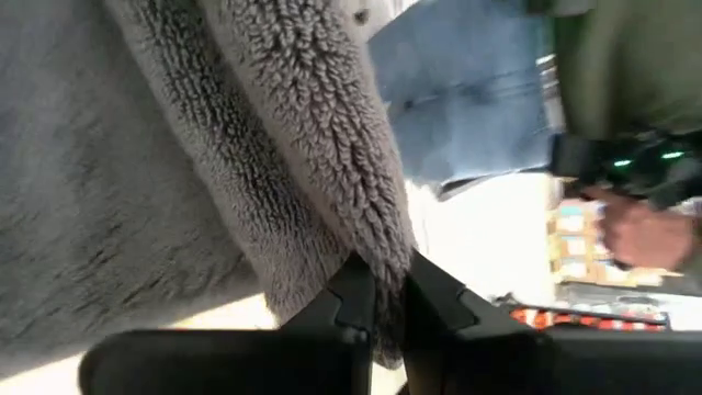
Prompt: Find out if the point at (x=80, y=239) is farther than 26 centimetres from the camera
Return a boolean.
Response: false

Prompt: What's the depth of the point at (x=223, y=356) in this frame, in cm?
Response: 3.4 centimetres

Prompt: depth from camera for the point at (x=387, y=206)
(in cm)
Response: 9.1 centimetres

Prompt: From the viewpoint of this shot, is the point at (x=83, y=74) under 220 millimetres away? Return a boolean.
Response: true

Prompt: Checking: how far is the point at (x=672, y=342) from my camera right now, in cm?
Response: 3.6 centimetres

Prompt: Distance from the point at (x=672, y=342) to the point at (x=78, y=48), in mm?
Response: 207 millimetres

